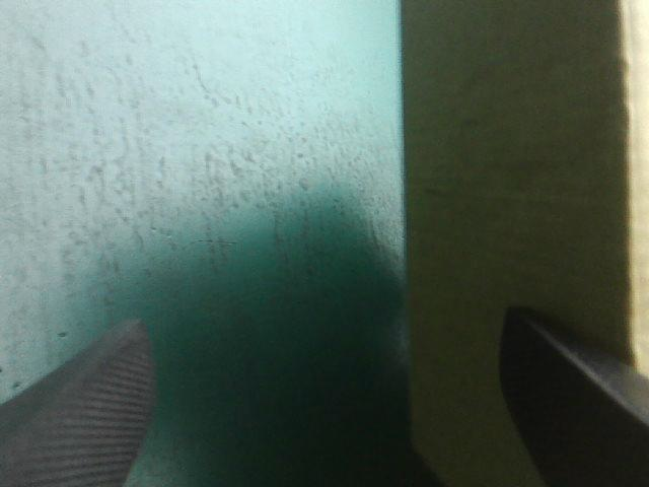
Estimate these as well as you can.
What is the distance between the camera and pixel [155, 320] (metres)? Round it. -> Approximately 0.27 metres.
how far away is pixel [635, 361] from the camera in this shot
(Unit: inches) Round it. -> The depth is 4 inches.
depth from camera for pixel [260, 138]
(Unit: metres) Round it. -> Maybe 0.35 metres.
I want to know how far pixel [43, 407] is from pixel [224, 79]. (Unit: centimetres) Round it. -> It's about 30 centimetres.
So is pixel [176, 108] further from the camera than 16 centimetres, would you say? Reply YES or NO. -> YES
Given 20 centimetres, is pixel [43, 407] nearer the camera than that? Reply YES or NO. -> YES
